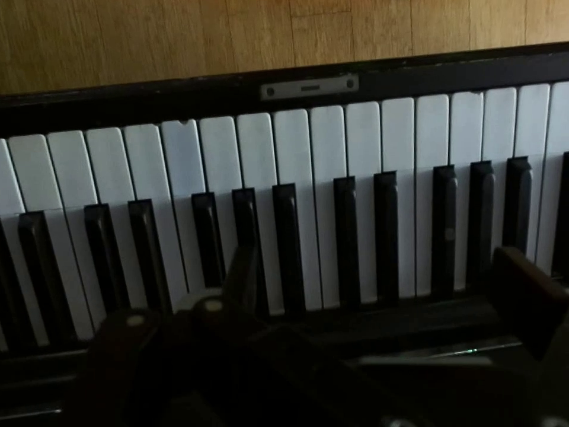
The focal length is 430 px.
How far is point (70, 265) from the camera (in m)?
0.297
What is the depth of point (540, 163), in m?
0.307
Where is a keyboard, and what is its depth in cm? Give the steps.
Location: (384, 166)
Edges: (274, 70), (297, 319)
Size in pixels = sqrt((297 - 274)^2 + (319 - 70)^2) = 250 px
True size: about 17.9 cm
Depth = focal length * true size / size in pixels = 430 * 17.9 / 250 = 30.8 cm
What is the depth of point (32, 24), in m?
0.934
